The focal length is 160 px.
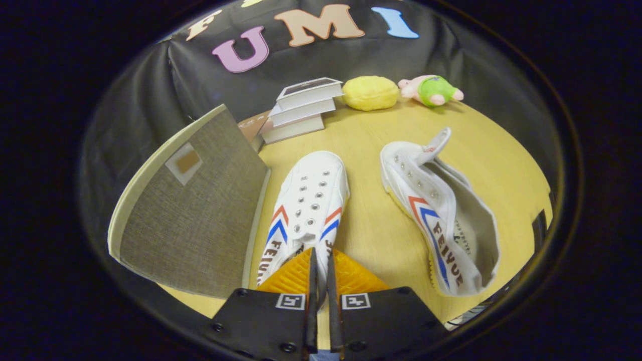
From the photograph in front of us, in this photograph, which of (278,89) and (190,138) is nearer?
(190,138)

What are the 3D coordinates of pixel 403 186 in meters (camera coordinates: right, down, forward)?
(0.078, -0.001, 0.153)

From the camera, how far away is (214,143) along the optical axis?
0.172 m

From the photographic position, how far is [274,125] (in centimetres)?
38.9

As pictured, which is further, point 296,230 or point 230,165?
point 230,165

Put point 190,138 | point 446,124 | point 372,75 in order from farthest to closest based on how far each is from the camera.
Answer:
point 372,75 > point 446,124 > point 190,138

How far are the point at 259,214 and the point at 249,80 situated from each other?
0.879m

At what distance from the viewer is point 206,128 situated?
155 millimetres

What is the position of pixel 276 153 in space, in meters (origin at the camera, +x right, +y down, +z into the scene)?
(-0.118, -0.092, 0.371)

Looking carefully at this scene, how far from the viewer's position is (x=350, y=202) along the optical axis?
0.694 feet

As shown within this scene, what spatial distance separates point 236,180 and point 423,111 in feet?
1.694

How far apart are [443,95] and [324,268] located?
543 millimetres

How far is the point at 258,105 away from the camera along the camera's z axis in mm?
775

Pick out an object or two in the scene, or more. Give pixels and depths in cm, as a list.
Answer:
- storage box [193,210]: 12.6 cm

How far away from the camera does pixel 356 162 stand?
270 millimetres

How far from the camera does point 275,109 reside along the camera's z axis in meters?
0.398

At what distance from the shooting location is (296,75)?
26.07 inches

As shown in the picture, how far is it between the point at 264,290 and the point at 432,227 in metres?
0.136
